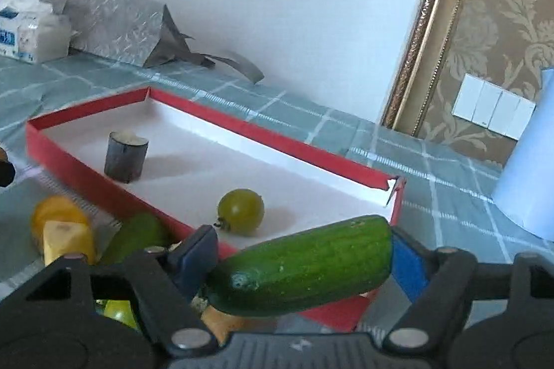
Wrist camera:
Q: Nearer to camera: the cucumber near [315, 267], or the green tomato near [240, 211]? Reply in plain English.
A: Between the cucumber near [315, 267] and the green tomato near [240, 211], the one that comes first in depth is the cucumber.
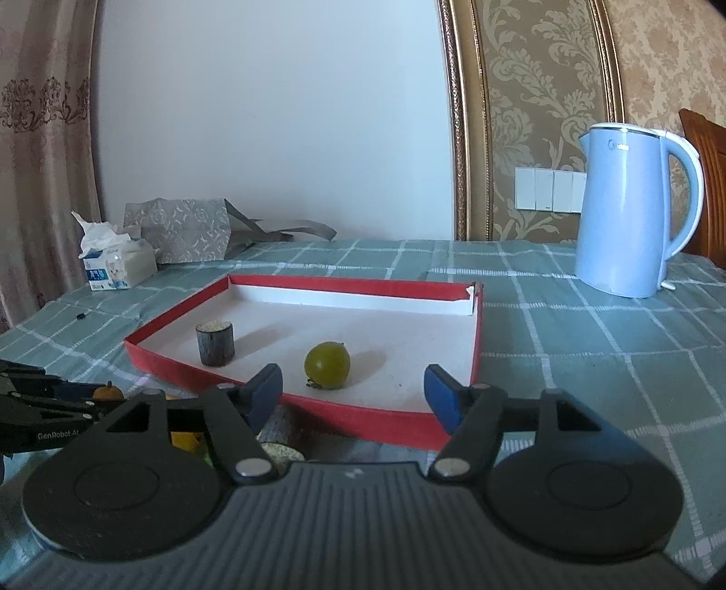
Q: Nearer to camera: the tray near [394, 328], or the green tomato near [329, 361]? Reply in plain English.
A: Between the tray near [394, 328] and the green tomato near [329, 361], the one that comes first in depth is the green tomato.
